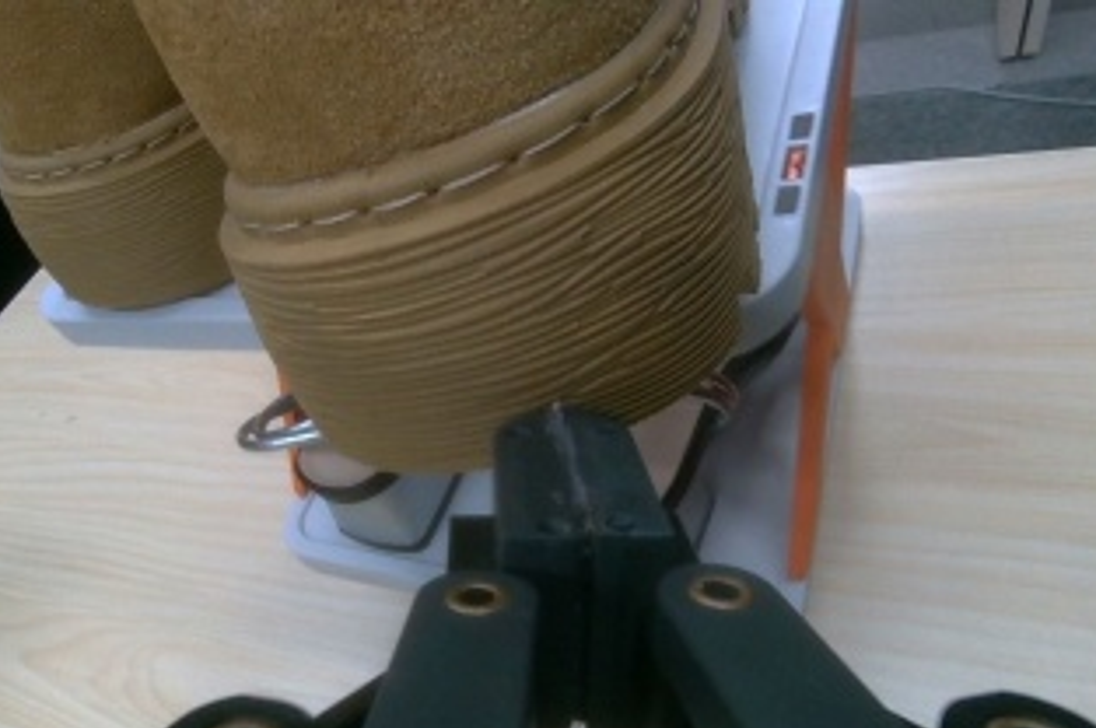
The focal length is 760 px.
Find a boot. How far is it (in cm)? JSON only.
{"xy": [488, 236], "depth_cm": 9.4}
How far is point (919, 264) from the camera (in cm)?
35.9
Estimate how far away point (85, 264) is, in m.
0.214
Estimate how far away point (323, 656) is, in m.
0.339
